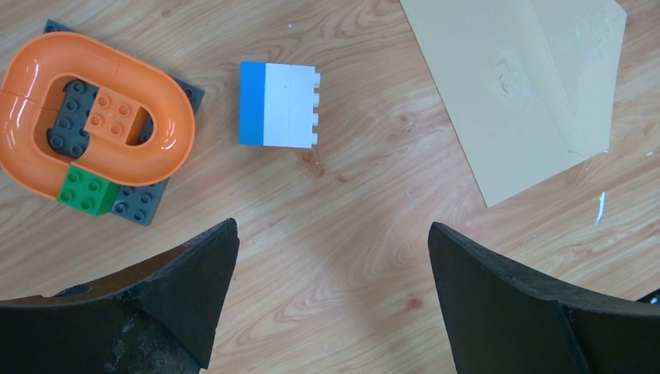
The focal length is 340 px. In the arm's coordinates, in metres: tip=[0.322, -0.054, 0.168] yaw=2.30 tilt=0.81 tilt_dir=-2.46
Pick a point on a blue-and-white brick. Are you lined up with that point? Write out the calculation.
Blue-and-white brick: pixel (278, 118)
Where the gripper would land if lowered straight down: (325, 194)
Offset right in the image ~ -0.038 m
Offset up in the image ~ 0.062 m
Image right, in the arm's axes = (cos(yaw), sin(yaw)) = (cos(2.30), sin(2.30)) = (-0.666, 0.746)
Image up, in the arm's axes = (-sin(yaw), cos(yaw)) = (-0.746, -0.666)
Move = offset right * image right + offset up * image up = -0.038 * (-0.666, 0.746) + 0.062 * (-0.746, -0.666) = (-0.021, -0.070) m
Goal = tip + move = (0.322, -0.054) + (-0.021, -0.070) = (0.301, -0.124) m
Distance to move = sqrt((-0.021)**2 + (-0.070)**2) = 0.073 m
Lined up (within 0.02 m)? 0.073 >= 0.02, so no
